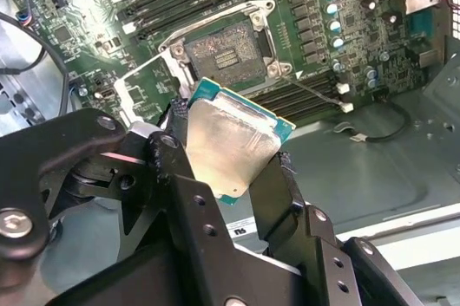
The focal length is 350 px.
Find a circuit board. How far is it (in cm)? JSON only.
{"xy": [250, 24], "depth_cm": 28.1}
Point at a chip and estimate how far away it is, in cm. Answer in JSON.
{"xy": [225, 56], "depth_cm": 29.6}
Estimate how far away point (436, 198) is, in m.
0.219
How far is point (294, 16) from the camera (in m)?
0.277
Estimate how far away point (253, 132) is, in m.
0.142
